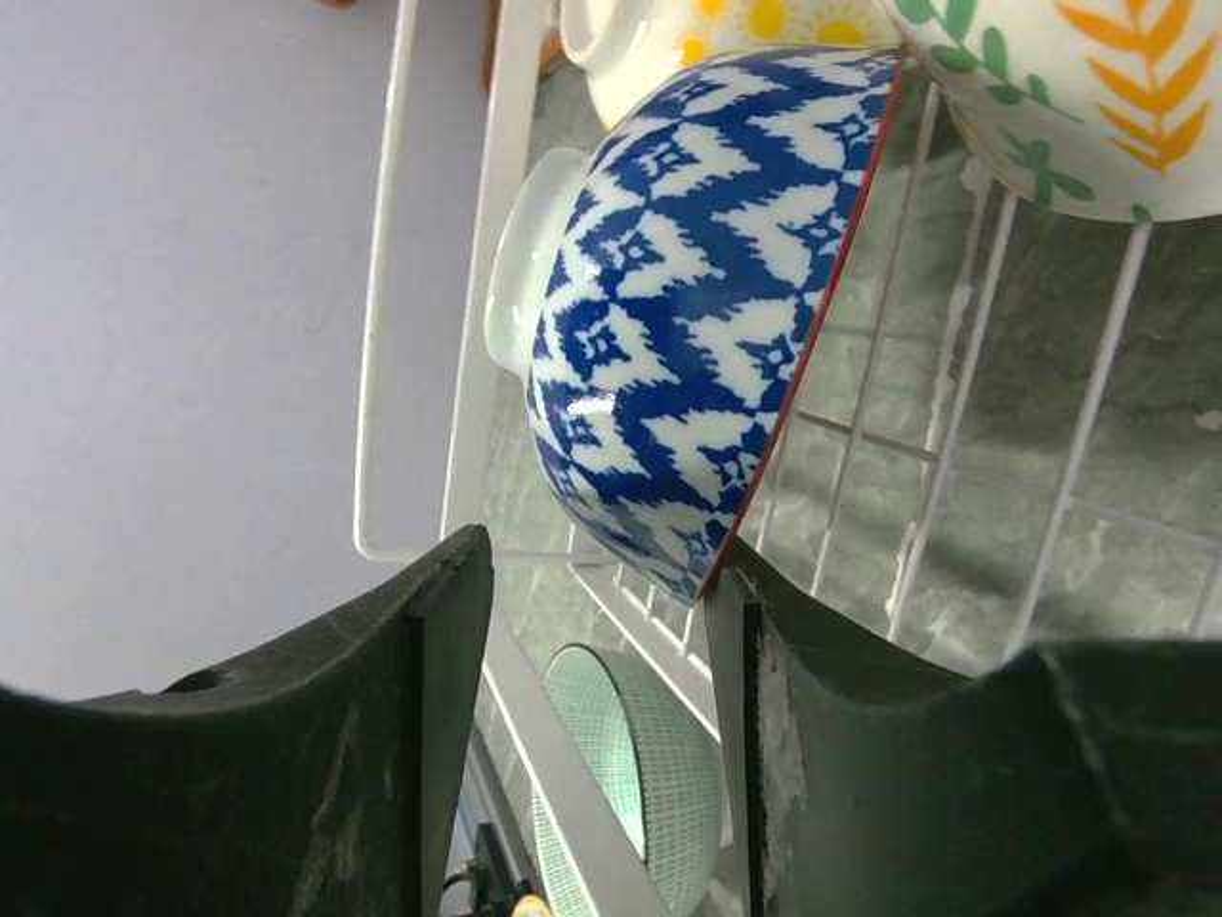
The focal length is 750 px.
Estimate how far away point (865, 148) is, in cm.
9.7
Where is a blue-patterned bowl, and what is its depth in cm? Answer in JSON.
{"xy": [669, 266], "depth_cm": 10.8}
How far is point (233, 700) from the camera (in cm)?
6.5
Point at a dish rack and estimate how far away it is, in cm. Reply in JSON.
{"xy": [659, 631], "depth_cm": 25.1}
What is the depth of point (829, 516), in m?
0.246
